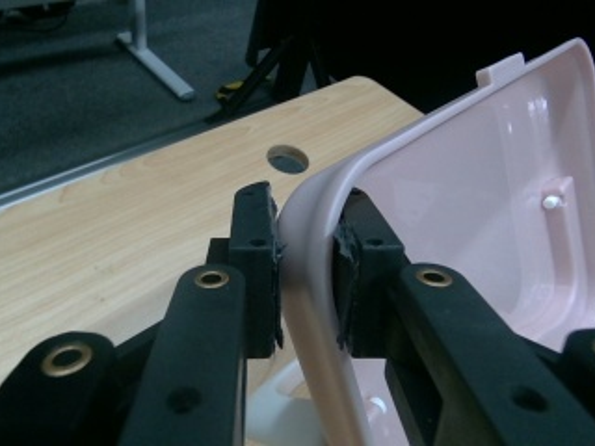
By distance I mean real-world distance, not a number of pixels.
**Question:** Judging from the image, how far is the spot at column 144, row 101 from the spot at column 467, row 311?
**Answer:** 1.612 metres

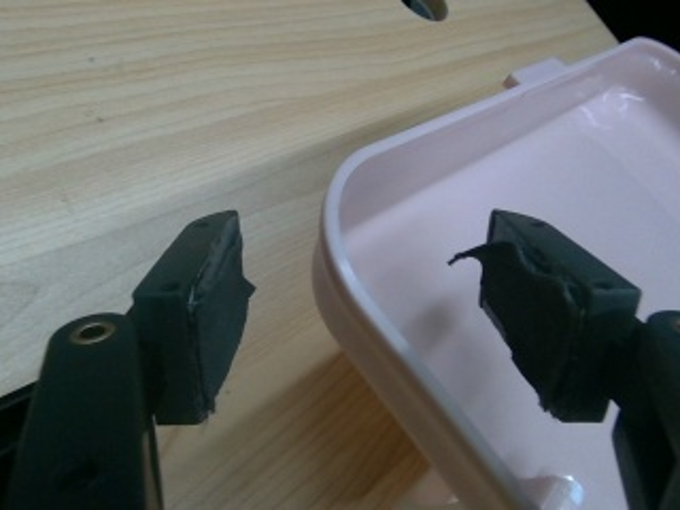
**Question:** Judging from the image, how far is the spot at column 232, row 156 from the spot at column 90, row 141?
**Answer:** 0.057 metres

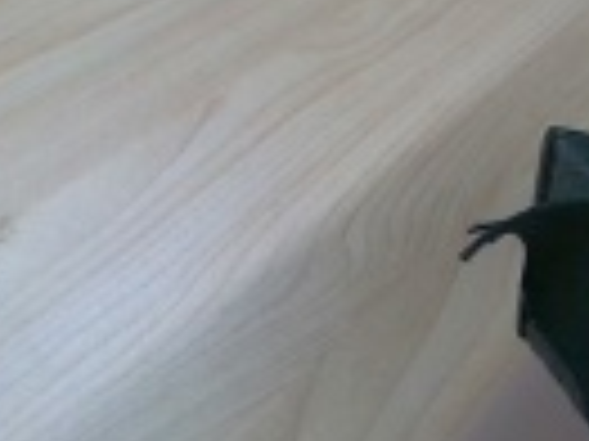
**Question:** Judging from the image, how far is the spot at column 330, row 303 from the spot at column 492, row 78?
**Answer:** 0.138 metres

